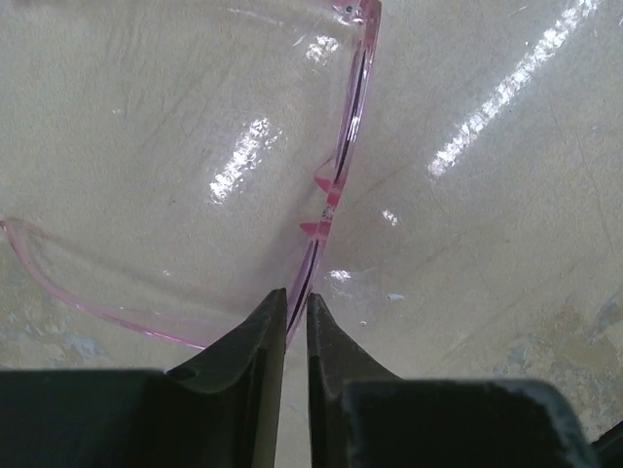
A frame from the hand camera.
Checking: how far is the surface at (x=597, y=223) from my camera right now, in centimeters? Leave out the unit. 17
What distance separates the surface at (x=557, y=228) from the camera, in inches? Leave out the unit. 7
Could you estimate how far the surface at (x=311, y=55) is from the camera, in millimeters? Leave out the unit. 158
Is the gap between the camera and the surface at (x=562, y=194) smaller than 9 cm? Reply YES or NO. NO
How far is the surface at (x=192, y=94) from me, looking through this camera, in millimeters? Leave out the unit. 166
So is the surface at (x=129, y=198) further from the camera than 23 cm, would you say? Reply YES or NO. NO
